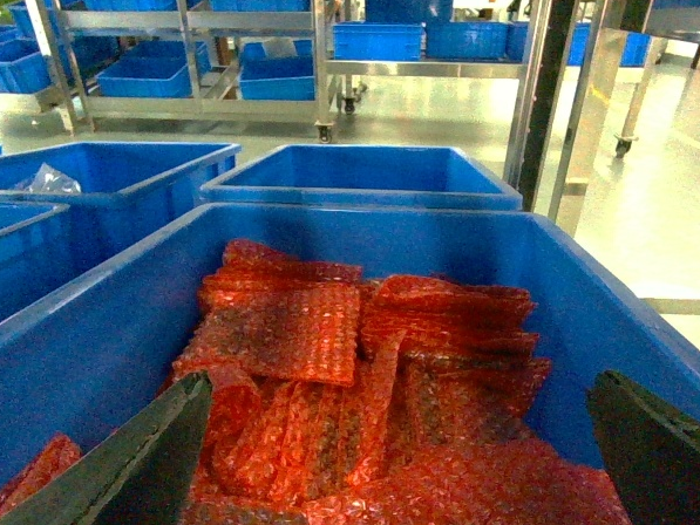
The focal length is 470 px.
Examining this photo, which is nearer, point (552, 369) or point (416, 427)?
point (416, 427)

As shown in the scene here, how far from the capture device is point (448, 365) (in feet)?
1.227

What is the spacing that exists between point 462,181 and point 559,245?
1.306ft

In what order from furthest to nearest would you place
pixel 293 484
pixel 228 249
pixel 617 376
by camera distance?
pixel 228 249
pixel 293 484
pixel 617 376

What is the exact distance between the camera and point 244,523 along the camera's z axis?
21.4 centimetres

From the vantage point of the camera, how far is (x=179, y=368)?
1.146 feet

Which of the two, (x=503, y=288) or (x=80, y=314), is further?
(x=503, y=288)

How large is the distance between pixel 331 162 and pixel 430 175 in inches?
7.76

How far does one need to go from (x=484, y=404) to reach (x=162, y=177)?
49.3cm

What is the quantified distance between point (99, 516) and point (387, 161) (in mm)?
899

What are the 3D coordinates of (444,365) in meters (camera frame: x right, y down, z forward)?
(0.076, 0.083, 0.374)

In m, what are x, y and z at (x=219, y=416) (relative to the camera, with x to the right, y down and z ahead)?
(-0.078, 0.093, 0.280)

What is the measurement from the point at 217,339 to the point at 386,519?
209 mm

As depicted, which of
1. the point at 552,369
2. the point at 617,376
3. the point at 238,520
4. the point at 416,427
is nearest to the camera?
the point at 617,376

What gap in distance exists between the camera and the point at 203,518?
21.1cm

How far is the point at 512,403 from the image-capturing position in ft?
1.222

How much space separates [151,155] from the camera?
960mm

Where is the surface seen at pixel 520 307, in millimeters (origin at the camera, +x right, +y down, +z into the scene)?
(142, 38, 391)

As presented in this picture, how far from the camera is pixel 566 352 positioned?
340mm

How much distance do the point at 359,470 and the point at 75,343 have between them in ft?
0.584

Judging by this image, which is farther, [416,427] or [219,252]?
[219,252]

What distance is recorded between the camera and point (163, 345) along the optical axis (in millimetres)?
369

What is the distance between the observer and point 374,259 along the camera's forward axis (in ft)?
1.616
